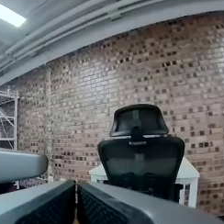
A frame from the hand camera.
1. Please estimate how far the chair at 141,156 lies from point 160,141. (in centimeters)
about 13.9 cm
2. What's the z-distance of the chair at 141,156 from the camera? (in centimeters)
about 81.5 cm
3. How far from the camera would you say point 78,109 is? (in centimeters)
about 183.9 cm
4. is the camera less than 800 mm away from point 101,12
no
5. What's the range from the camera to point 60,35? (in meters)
about 1.795 m
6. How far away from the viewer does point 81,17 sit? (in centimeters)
about 155.8 cm
